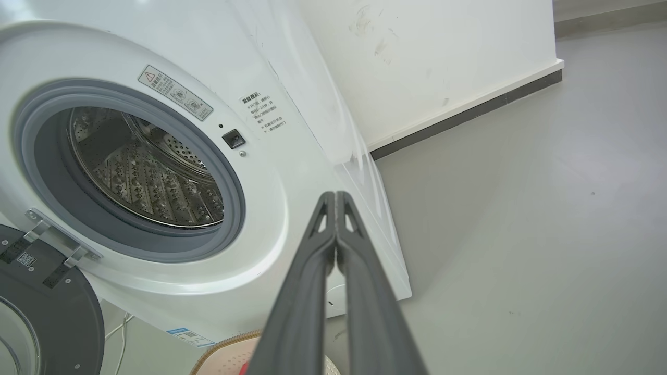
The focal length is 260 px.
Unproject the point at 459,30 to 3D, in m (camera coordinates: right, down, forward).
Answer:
(0.392, -0.474, 0.771)

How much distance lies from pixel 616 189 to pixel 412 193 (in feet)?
1.509

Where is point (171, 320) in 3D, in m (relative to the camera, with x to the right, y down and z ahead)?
(-0.389, 0.330, 0.604)

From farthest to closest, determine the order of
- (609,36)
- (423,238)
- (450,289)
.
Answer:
(609,36) → (423,238) → (450,289)

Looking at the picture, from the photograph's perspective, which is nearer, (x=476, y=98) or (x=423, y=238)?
(x=423, y=238)

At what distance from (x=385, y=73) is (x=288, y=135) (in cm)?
67.0

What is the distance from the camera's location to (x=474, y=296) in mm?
503

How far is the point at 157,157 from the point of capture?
78.6 cm

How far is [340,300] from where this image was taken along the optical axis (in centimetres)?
52.7

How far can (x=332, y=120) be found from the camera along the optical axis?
0.489 meters

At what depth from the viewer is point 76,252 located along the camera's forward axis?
458 millimetres

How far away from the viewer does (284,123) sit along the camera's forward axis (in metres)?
0.306

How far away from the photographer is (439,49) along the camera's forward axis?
0.806 m

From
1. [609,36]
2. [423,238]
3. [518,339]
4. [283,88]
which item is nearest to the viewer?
[283,88]

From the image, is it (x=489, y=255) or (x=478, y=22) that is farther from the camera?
(x=478, y=22)

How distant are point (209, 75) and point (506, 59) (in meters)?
0.926

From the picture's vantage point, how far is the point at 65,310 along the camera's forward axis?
1.408 ft

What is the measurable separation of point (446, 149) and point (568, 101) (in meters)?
0.378

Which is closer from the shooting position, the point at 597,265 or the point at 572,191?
the point at 597,265

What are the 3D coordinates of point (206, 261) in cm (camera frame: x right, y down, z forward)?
(-24.7, 15.1, 49.8)

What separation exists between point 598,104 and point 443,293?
0.713 meters

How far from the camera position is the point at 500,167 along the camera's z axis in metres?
0.711

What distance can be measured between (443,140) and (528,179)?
1.120 ft
